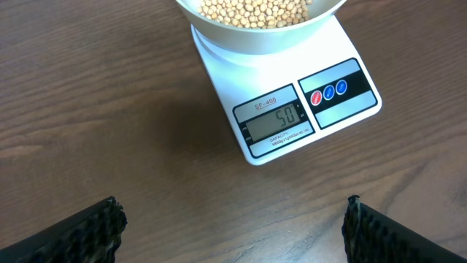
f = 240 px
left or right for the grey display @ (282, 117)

right

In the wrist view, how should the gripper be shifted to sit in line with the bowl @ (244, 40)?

right: 0.007 meters; up: 0.056 meters

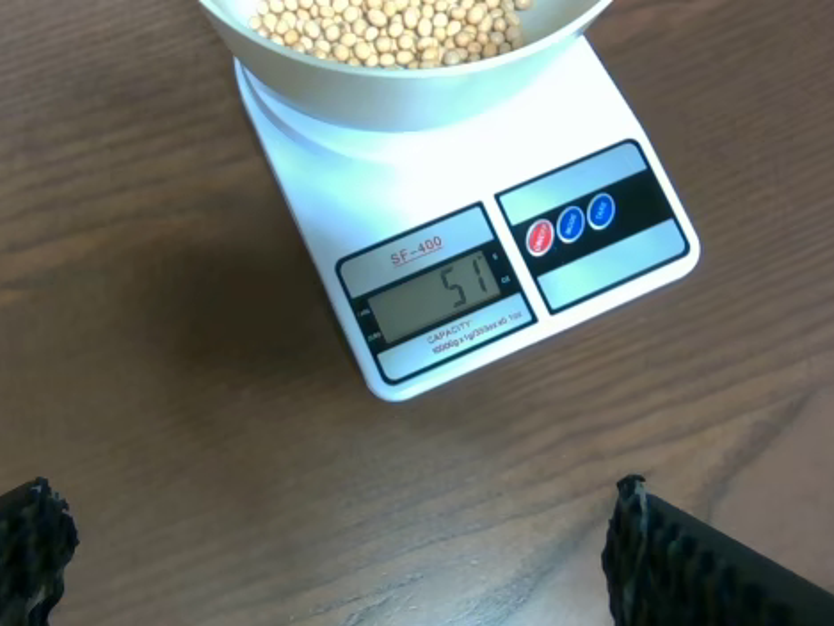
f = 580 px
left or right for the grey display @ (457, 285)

right

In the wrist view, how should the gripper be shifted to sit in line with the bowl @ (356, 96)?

right: 0.005 meters; up: 0.056 meters

